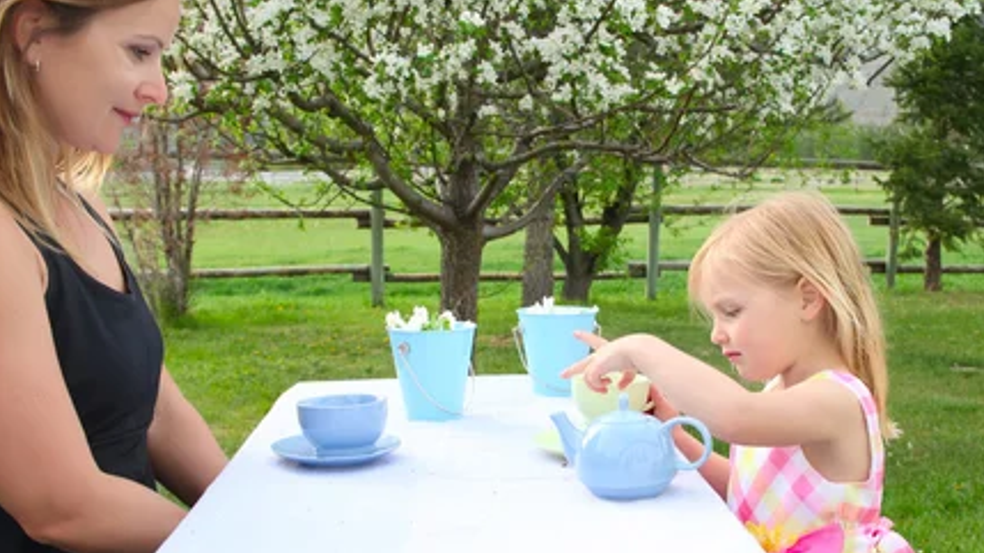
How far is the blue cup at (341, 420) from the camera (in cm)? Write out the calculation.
Edge pixels: (299, 425), (386, 418)
Real size: about 13.7 cm
Size in the image = sqrt((386 - 299)^2 + (425 - 418)^2) = 87 px
Focal length: about 1240 px
Depth = focal length * real size / size in the image = 1240 * 13.7 / 87 = 195.3 cm
